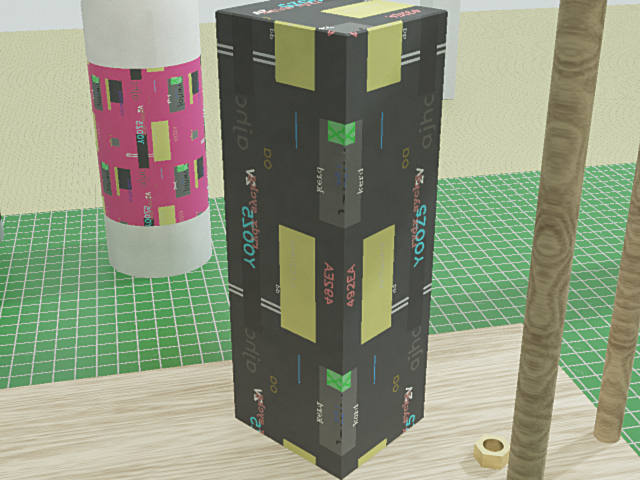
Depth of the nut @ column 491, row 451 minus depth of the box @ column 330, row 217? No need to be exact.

That's about 0.07 m.

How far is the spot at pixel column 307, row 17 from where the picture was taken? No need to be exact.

The camera is 0.37 m from the spot at pixel column 307, row 17.

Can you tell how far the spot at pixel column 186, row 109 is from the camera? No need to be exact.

The depth is 0.59 m.

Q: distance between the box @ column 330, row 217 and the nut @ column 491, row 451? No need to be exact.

It comes to 0.16 m.

